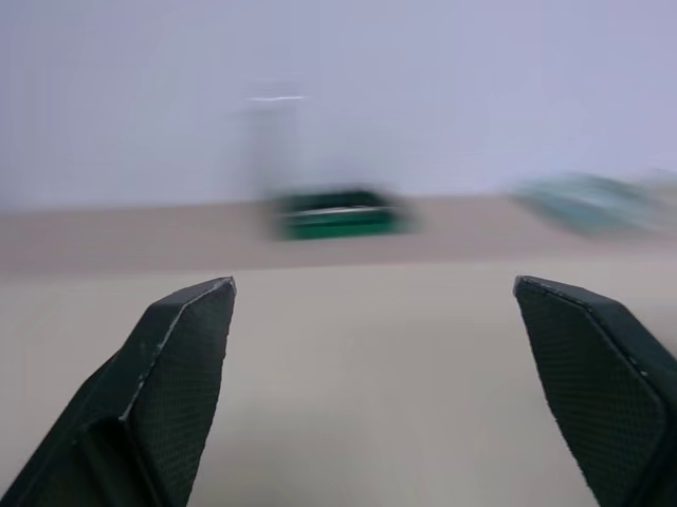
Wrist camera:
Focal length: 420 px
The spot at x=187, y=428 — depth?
7.2 cm
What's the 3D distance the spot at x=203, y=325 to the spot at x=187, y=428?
1.9 cm
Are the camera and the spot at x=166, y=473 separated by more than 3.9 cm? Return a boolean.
true
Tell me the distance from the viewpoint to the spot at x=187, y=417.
7.2 cm
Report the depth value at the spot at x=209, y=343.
8.5 cm
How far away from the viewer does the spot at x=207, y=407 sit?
8.2 cm
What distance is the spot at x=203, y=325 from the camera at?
8.2 cm
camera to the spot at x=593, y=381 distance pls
7.0 cm
